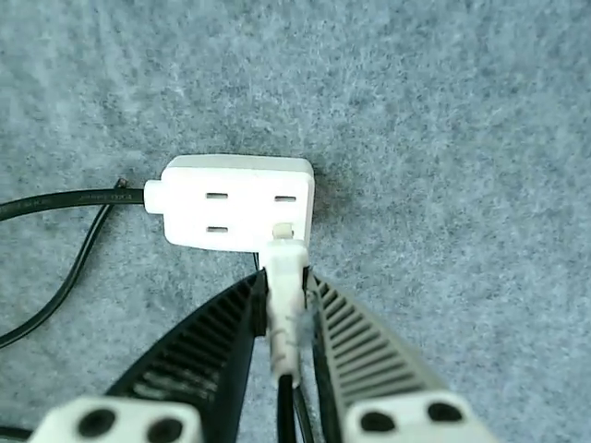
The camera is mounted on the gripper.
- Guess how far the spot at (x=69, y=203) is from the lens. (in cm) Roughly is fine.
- 17cm
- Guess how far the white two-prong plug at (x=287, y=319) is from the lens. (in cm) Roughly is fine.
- 13cm
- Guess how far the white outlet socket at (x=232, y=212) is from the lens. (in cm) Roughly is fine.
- 15cm
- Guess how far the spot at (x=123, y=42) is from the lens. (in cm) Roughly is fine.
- 15cm
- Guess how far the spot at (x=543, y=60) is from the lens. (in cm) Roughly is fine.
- 14cm
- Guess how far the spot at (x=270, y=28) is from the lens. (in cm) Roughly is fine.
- 15cm
